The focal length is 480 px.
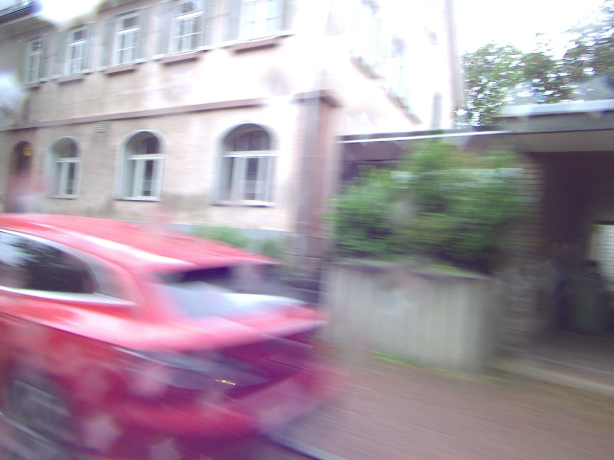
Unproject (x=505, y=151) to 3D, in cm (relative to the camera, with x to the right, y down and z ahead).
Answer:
(342, -130, 873)

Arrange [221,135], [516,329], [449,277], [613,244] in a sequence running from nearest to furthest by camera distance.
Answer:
[449,277]
[516,329]
[221,135]
[613,244]

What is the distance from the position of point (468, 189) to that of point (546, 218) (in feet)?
5.69

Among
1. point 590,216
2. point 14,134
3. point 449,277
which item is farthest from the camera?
point 14,134

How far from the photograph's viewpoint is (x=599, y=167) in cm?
833

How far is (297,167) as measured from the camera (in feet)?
32.1

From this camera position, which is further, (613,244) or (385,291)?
(613,244)

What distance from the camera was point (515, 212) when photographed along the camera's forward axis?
22.9 feet

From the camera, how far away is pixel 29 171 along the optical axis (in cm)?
1450

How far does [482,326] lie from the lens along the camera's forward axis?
21.3 feet

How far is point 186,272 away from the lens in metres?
2.66

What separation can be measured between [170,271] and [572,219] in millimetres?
10611

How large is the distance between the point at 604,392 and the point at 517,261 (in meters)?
2.17

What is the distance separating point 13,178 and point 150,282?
15.1 m

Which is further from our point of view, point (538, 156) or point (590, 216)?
point (590, 216)

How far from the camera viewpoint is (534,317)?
8133mm

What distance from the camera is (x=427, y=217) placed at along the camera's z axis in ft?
23.7

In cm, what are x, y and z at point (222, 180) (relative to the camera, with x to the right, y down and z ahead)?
(-196, -109, 1095)

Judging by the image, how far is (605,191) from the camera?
34.0 feet

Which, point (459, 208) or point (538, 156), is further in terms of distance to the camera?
point (538, 156)

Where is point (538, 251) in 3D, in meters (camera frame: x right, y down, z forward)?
(3.69, 0.33, 8.09)

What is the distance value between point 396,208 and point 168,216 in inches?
235

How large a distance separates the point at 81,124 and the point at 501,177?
11.1 meters
